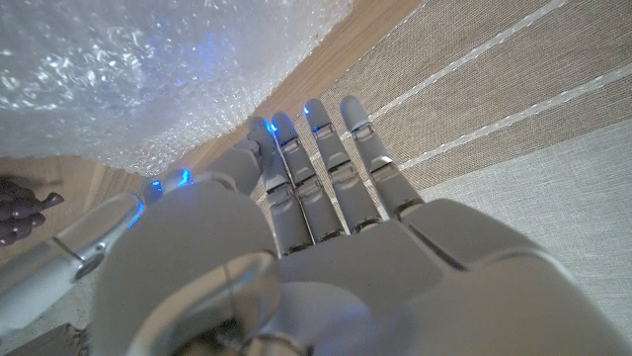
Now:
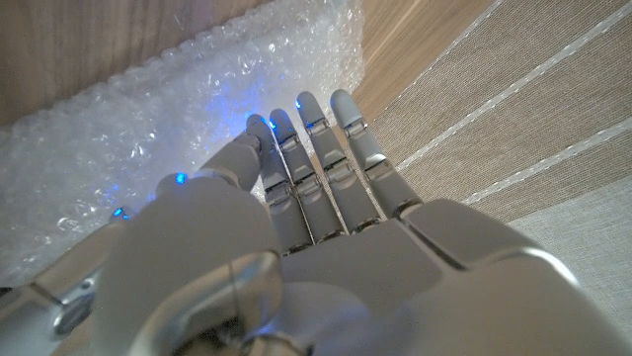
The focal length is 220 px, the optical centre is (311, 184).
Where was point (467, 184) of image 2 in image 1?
[437, 135]
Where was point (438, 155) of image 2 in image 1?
[416, 104]
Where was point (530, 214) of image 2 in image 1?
[486, 167]
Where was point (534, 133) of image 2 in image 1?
[507, 89]
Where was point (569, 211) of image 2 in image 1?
[518, 166]
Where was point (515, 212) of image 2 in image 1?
[474, 164]
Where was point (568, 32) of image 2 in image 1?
out of view
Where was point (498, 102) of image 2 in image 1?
[481, 52]
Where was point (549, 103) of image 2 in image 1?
[527, 58]
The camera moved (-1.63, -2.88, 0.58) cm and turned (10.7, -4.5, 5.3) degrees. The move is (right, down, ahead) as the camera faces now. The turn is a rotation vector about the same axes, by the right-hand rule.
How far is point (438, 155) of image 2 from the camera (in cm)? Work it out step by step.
Match in image 1: (416, 104)
Lens distortion: small, but non-square pixels can throw off triangulation
Estimated depth ≈ 38.4 cm
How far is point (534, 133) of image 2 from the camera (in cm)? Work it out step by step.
Match in image 1: (507, 89)
Lens distortion: small, but non-square pixels can throw off triangulation
Estimated depth ≈ 31.3 cm
